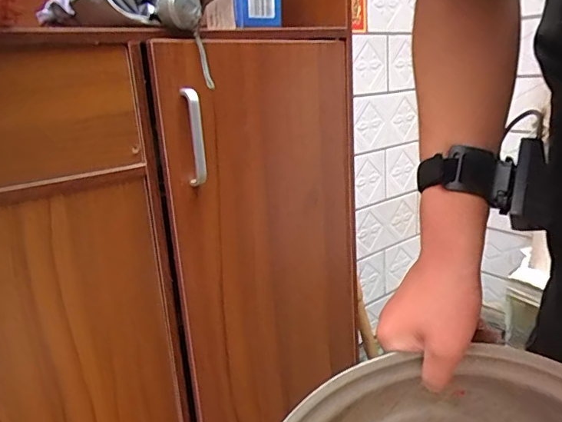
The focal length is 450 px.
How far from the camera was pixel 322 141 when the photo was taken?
61.4cm

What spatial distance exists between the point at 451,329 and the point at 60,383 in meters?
0.414

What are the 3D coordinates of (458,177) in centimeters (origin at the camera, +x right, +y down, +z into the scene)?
(13.6, -2.5, 33.9)

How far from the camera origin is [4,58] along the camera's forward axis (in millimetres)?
393

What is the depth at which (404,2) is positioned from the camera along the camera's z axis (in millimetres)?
1093

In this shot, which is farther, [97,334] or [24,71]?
[97,334]

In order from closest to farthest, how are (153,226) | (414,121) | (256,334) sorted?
(153,226), (256,334), (414,121)

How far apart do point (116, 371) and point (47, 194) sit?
0.232 meters

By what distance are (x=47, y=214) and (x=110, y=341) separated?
173 millimetres

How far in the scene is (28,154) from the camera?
41.1 centimetres

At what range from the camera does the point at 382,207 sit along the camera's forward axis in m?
1.207

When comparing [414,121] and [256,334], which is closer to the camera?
[256,334]

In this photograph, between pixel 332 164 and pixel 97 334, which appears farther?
pixel 332 164

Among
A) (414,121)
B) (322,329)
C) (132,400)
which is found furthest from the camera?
(414,121)

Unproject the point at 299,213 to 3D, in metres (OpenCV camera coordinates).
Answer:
(0.025, 0.003, 0.623)

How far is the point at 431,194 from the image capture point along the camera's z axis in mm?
353

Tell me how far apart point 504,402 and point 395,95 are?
0.852 m

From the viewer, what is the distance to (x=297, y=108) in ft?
1.888

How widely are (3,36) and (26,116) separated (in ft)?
0.227

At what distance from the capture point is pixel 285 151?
579 mm

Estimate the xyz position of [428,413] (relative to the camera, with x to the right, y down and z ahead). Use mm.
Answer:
(155, 212, 477)

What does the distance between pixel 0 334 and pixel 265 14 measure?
45.4cm

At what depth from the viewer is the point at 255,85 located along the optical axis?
524 mm
